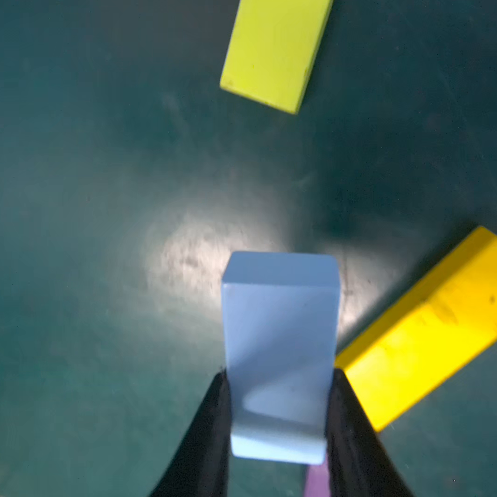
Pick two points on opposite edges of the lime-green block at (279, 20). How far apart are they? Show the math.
Real size ~ 3.1 cm
Opposite edges: (238, 8), (322, 34)
Size in the image = sqrt((322 - 238)**2 + (34 - 8)**2) = 88 px
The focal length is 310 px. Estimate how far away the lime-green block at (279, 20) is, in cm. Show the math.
Depth = focal length * real size / size in the image = 310 * 3.1 / 88 = 10.9 cm
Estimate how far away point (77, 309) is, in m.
0.167
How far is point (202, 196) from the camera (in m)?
0.143
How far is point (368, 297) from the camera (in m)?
0.142
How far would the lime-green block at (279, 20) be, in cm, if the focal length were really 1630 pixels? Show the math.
Depth = focal length * real size / size in the image = 1630 * 3.1 / 88 = 57.4 cm
